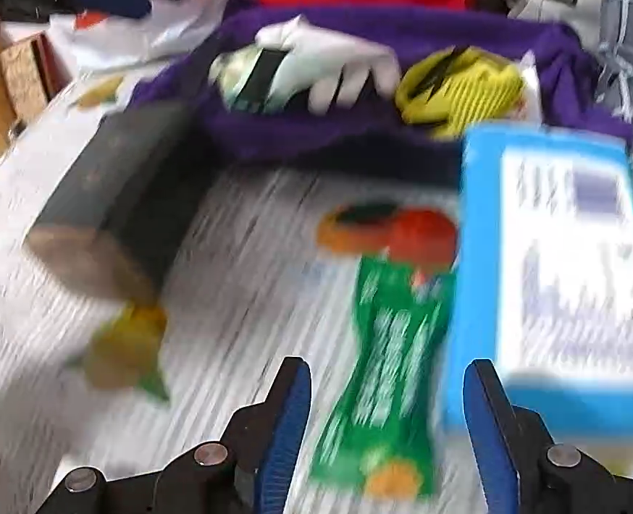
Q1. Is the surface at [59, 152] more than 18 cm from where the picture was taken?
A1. yep

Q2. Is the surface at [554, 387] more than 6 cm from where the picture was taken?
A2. yep

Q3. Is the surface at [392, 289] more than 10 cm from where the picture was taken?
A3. yep

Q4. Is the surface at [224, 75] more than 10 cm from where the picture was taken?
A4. yep

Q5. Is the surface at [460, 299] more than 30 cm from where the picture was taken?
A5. nope

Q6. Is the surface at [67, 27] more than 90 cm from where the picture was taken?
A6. nope

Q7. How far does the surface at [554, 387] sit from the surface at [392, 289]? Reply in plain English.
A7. The distance from the surface at [392, 289] to the surface at [554, 387] is 11.2 cm.

